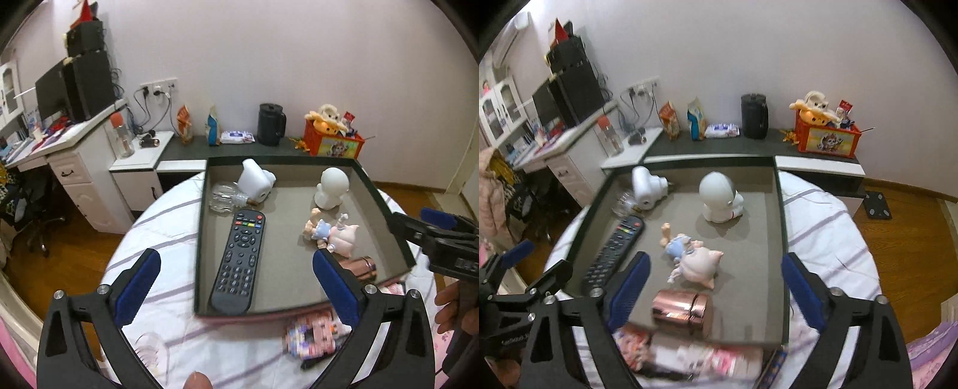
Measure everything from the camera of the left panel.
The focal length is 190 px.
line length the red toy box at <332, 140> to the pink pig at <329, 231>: 83.0 centimetres.
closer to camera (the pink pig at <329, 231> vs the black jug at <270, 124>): The pink pig.
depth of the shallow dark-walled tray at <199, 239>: 19.7 centimetres.
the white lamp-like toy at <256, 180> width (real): 5.1 centimetres.
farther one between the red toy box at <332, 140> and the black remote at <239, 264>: The red toy box.
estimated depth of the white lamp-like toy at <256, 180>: 26.7 centimetres.
